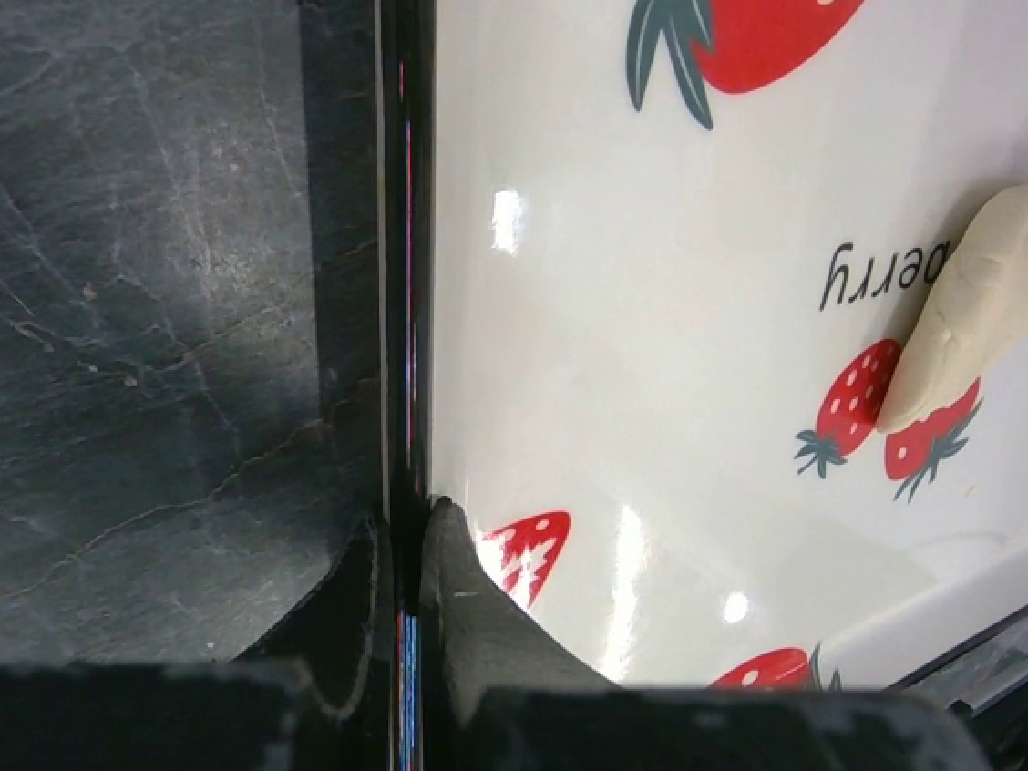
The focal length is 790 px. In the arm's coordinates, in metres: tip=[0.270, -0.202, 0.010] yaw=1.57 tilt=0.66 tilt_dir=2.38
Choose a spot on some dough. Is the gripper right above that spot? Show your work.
Dough: pixel (985, 303)
Going straight down, the gripper lands at: (397, 510)
Error right in the picture ≈ 0.164 m
Error up in the picture ≈ 0.024 m
Picture right, in the arm's axes = (cos(yaw), sin(yaw)) = (cos(1.57), sin(1.57)) = (0.001, 1.000)
Picture up, in the arm's axes = (-sin(yaw), cos(yaw)) = (-1.000, 0.001)
Move = error right * picture right + error up * picture up = 0.164 * (0.001, 1.000) + 0.024 * (-1.000, 0.001) = (-0.024, 0.164) m
New position = tip + move = (0.270, -0.202) + (-0.024, 0.164) = (0.246, -0.038) m
Length of the move = sqrt((-0.024)^2 + 0.164^2) = 0.166 m
Lined up (within 0.02 m)? 0.166 >= 0.02, so no
